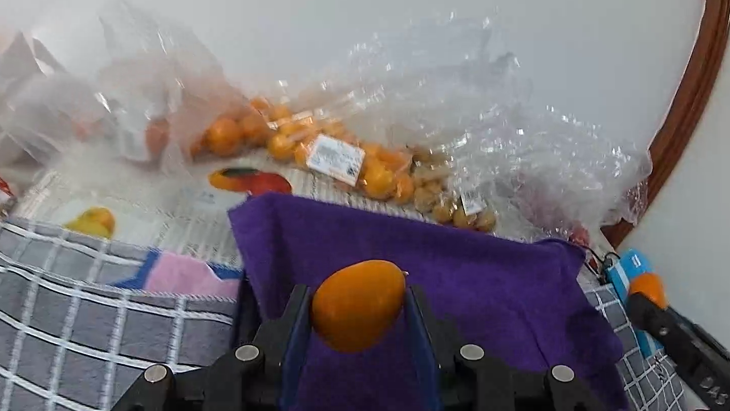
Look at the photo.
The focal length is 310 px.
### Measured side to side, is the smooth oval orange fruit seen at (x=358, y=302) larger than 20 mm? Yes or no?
Yes.

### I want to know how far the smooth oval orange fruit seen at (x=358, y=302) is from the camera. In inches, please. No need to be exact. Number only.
4

